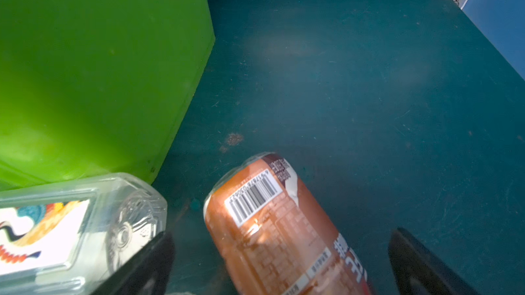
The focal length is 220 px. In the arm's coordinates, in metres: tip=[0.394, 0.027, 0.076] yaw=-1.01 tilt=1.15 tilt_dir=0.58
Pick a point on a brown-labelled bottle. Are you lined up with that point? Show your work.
Brown-labelled bottle: pixel (276, 241)
Where the gripper would land, going straight down: (272, 243)
Error right in the image ~ 0.002 m
Error up in the image ~ 0.001 m
Image right, in the arm's axes = (cos(yaw), sin(yaw)) = (cos(-1.01), sin(-1.01)) = (0.532, -0.847)
Image up, in the arm's axes = (-sin(yaw), cos(yaw)) = (0.847, 0.532)
Move = error right * image right + error up * image up = 0.002 * (0.532, -0.847) + 0.001 * (0.847, 0.532) = (0.002, -0.001) m
Goal = tip + move = (0.394, 0.027) + (0.002, -0.001) = (0.396, 0.026) m
Length of the move = sqrt(0.002**2 + (-0.001)**2) = 0.002 m
Lined up (within 0.02 m)? 0.002 < 0.02, so yes
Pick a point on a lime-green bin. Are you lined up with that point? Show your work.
Lime-green bin: pixel (72, 54)
Where the gripper would land, going straight down: (272, 243)
Error right in the image ~ -0.092 m
Error up in the image ~ 0.066 m
Image right, in the arm's axes = (cos(yaw), sin(yaw)) = (cos(-1.01), sin(-1.01)) = (0.532, -0.847)
Image up, in the arm's axes = (-sin(yaw), cos(yaw)) = (0.847, 0.532)
Move = error right * image right + error up * image up = -0.092 * (0.532, -0.847) + 0.066 * (0.847, 0.532) = (0.007, 0.113) m
Goal = tip + move = (0.394, 0.027) + (0.007, 0.113) = (0.401, 0.140) m
Length of the move = sqrt(0.007**2 + 0.113**2) = 0.113 m
Lined up (within 0.02 m)? 0.113 >= 0.02, so no
